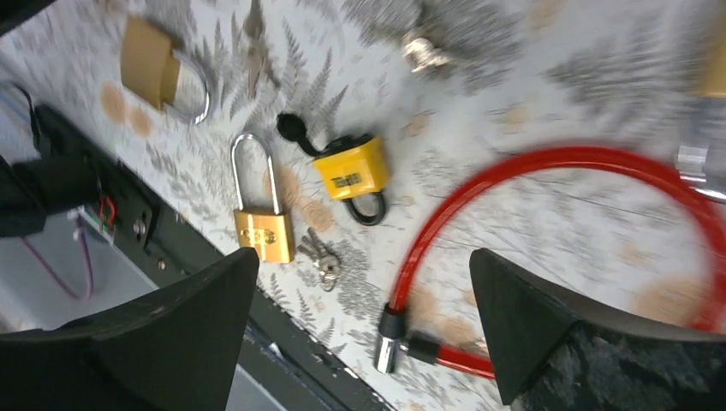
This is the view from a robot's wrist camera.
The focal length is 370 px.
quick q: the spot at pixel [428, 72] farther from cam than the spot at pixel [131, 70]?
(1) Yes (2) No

(2) No

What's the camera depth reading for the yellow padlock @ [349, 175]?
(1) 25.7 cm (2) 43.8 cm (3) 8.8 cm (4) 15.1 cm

(1) 25.7 cm

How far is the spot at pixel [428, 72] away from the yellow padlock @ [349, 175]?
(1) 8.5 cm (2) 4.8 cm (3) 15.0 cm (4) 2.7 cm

(1) 8.5 cm

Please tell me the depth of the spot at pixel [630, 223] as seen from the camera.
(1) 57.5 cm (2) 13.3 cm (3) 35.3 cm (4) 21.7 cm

(4) 21.7 cm

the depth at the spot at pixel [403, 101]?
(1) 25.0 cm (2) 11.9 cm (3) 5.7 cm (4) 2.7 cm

(1) 25.0 cm

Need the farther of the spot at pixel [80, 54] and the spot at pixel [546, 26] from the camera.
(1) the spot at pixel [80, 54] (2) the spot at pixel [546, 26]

(1) the spot at pixel [80, 54]

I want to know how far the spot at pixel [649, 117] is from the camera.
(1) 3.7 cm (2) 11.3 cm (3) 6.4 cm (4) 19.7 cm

(4) 19.7 cm

